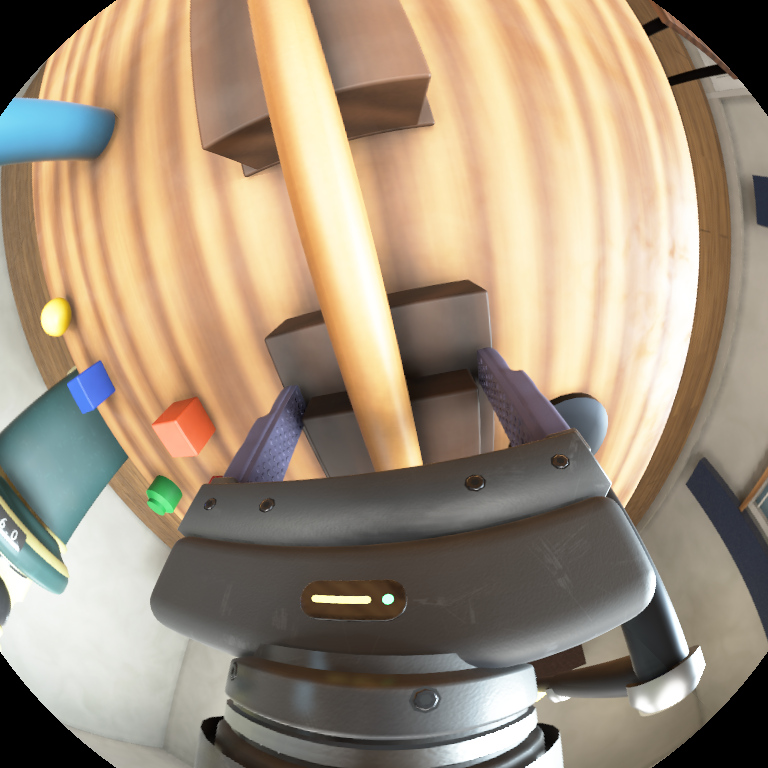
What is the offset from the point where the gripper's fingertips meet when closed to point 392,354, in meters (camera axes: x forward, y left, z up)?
(-0.053, -0.001, 0.010)

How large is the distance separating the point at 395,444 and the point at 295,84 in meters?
0.139

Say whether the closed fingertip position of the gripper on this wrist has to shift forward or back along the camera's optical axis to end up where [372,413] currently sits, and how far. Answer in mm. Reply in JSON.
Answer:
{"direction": "back", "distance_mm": 46}

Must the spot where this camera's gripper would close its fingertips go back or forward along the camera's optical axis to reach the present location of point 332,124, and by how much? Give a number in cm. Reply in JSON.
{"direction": "back", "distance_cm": 9.3}

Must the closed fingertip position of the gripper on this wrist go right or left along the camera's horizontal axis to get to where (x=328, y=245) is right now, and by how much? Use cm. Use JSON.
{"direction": "left", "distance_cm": 1.9}

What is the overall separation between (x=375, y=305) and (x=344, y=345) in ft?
0.056

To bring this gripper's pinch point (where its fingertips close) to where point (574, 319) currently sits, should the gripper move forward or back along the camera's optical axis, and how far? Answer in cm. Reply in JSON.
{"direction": "forward", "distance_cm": 1.9}

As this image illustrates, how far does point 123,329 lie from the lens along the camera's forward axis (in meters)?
0.179

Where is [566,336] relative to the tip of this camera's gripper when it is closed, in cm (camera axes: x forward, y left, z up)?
(2.6, -13.4, 3.5)

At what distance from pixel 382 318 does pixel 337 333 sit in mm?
16

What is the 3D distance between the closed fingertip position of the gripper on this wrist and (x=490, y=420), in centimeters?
6.9

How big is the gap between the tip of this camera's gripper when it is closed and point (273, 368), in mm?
96

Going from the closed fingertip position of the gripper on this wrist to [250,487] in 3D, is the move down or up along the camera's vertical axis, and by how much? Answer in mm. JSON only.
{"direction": "down", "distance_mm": 30}

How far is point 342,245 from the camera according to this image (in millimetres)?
78

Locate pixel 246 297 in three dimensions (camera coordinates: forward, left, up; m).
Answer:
(0.171, 0.094, 0.059)

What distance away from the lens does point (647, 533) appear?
1733 mm

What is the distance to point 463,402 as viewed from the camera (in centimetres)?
13.1

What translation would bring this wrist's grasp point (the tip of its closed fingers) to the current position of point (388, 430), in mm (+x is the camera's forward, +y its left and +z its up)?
(-42, 0, -19)

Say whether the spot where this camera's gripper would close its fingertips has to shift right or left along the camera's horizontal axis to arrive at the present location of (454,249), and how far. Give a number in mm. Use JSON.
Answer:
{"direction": "right", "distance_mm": 41}

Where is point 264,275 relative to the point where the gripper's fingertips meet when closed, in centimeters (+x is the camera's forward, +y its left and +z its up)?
(1.1, 8.0, 7.0)
